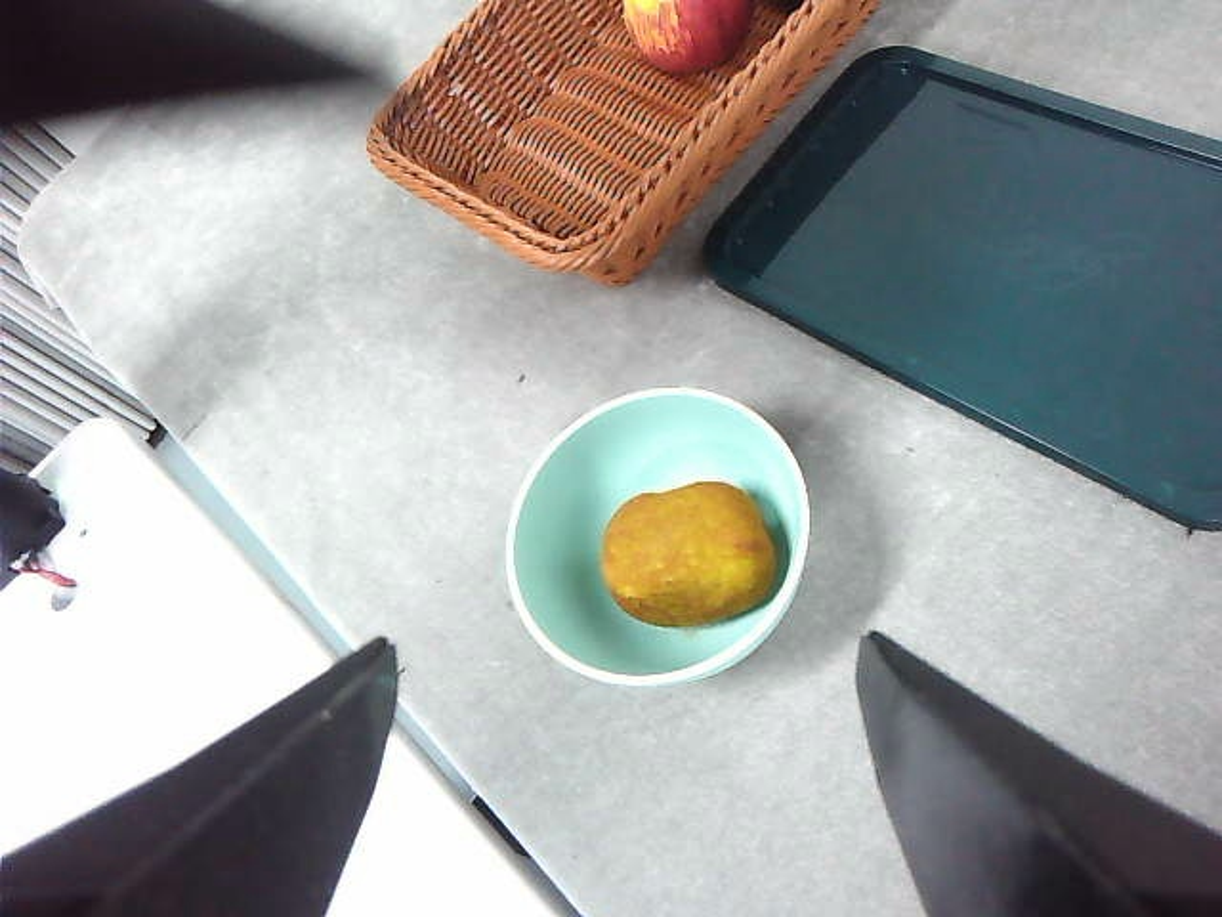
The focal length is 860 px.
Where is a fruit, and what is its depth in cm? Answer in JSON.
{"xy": [690, 554], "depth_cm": 32.8}
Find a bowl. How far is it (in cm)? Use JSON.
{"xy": [655, 438], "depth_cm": 37.8}
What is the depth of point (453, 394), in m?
0.460
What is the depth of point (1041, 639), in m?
0.317
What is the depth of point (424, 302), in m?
0.496
